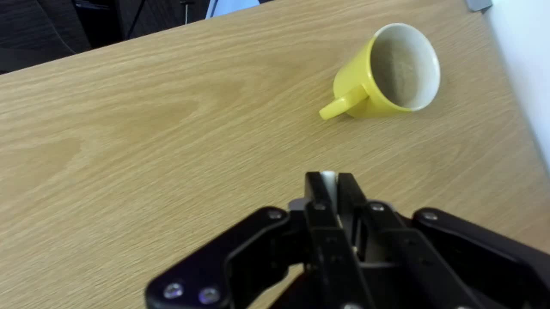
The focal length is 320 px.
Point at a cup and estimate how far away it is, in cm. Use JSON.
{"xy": [386, 82], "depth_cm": 43.1}
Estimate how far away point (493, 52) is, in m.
0.564
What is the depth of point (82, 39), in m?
1.049
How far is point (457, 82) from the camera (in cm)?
52.2
